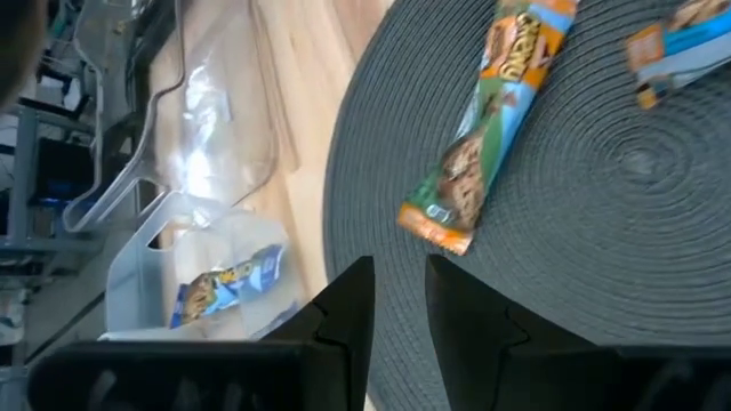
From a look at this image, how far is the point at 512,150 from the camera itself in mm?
191

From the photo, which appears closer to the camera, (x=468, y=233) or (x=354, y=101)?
(x=468, y=233)

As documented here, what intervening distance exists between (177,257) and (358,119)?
269mm

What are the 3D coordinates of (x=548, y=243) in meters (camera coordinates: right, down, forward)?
(0.085, 0.016, 0.174)

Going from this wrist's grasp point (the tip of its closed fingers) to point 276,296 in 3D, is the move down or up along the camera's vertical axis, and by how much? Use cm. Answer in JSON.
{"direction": "down", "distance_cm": 4.5}

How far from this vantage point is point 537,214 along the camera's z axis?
179 millimetres

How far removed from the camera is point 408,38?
24.5cm

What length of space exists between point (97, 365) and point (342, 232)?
0.727ft

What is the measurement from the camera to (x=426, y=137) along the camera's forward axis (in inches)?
8.86

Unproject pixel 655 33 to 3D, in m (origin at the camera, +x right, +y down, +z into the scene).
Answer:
(0.102, -0.063, 0.131)

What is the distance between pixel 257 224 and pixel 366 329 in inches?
9.98

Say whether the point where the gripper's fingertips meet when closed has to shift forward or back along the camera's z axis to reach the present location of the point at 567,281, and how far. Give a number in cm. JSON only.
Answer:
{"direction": "forward", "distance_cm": 5.7}

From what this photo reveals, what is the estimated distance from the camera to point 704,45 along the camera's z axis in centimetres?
12.6

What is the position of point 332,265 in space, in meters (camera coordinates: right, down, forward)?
(-0.025, 0.039, 0.257)

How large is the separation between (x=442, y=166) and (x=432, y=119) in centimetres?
4.4

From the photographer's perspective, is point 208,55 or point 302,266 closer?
point 302,266

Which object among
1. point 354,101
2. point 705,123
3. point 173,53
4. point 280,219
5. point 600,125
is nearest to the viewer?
point 705,123

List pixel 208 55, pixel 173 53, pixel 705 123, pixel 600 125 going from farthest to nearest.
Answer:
pixel 173 53 > pixel 208 55 > pixel 600 125 > pixel 705 123

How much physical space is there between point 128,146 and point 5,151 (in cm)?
268.8

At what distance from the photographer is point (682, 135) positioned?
5.83 inches

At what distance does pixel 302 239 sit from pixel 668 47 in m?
0.23

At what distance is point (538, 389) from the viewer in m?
0.05

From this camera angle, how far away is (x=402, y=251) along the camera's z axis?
0.735 ft

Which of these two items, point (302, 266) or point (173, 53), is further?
point (173, 53)

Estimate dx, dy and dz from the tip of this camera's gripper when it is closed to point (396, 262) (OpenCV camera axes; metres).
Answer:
(0.007, 0.013, 0.116)

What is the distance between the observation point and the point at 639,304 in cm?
15.0

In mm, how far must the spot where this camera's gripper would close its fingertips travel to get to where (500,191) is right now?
105
